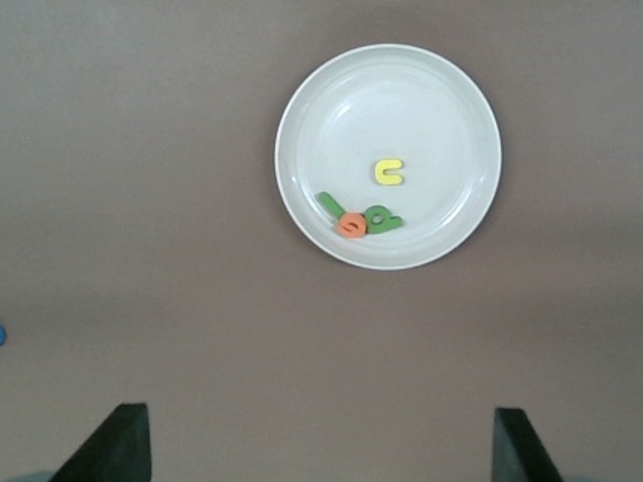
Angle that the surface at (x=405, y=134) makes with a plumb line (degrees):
89 deg
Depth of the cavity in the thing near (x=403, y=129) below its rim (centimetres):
2.1 cm
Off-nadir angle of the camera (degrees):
14 deg
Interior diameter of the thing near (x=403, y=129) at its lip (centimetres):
18.8 cm
